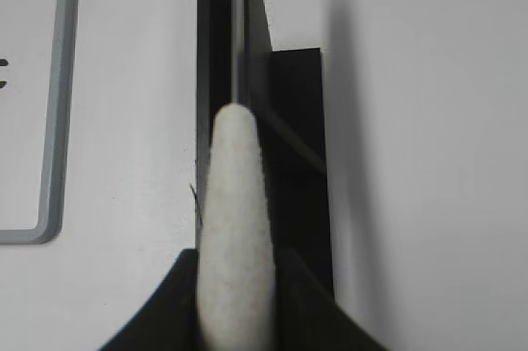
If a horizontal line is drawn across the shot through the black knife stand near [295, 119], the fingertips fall below it.
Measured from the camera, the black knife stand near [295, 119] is 0.286m away.
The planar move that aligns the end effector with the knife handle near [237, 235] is 0.001m to the left and 0.024m up.
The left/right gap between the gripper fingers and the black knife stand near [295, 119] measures 0.037m to the right.
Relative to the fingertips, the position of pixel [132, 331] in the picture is lower.
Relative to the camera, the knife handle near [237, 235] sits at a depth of 0.097m.
